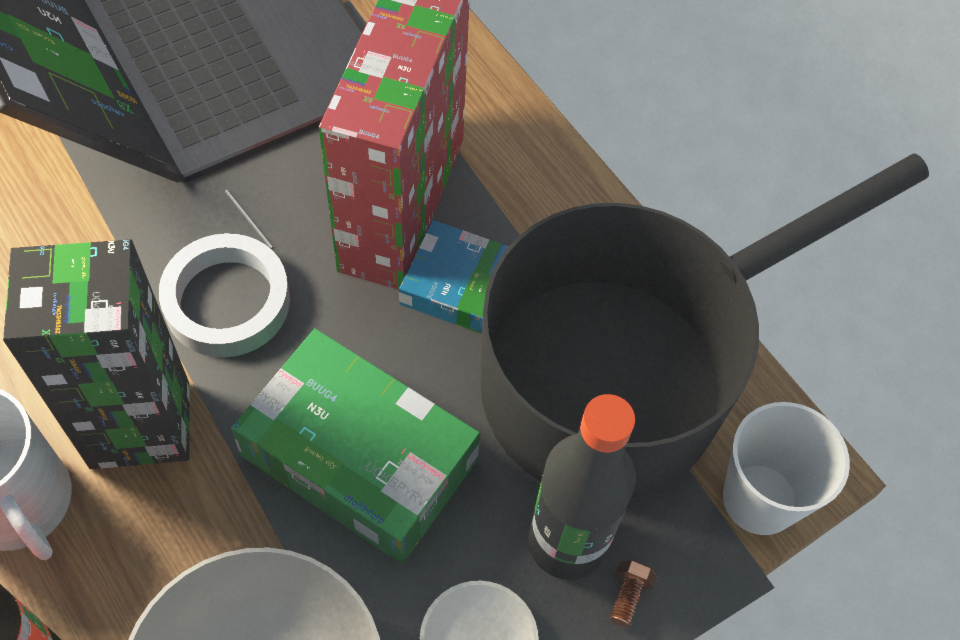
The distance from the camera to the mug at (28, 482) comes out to 32.6 inches.
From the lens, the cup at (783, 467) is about 36.7 inches away.
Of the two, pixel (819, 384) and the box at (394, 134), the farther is pixel (819, 384).
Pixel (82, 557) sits 35.0 inches from the camera.
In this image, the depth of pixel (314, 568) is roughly 32.9 inches.
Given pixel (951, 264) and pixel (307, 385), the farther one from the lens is pixel (951, 264).
